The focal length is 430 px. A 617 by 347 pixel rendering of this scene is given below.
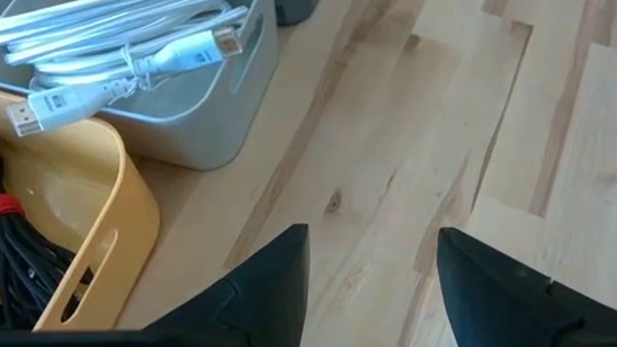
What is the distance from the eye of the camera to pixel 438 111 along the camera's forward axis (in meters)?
0.302

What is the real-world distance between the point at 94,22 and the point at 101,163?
9.0 cm

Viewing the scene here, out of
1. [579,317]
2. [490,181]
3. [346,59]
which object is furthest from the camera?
[346,59]

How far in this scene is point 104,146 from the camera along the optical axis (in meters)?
0.250

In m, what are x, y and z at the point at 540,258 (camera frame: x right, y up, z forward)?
(0.143, -0.052, 0.252)

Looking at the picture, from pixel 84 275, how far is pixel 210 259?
0.074 meters

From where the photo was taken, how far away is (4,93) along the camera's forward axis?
24.9 centimetres

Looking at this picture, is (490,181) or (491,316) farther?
(490,181)

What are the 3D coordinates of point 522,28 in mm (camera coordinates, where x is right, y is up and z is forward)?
(171, 116, 326)

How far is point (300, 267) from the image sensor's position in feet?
0.302

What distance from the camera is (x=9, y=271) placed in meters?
0.250

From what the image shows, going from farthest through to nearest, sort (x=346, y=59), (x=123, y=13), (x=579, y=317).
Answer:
(x=346, y=59)
(x=123, y=13)
(x=579, y=317)

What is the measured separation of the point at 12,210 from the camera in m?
0.265

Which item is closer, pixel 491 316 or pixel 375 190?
pixel 491 316

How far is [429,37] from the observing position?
0.332 metres

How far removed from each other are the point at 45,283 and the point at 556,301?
25.5 centimetres

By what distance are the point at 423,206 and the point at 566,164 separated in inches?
4.03

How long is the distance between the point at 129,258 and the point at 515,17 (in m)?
0.332

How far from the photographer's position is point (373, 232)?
0.271 m

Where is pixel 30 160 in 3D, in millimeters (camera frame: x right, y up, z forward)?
(-199, 9, 316)

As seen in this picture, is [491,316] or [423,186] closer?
[491,316]

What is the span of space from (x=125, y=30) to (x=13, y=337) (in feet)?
0.734

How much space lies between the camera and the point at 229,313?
6.4 centimetres
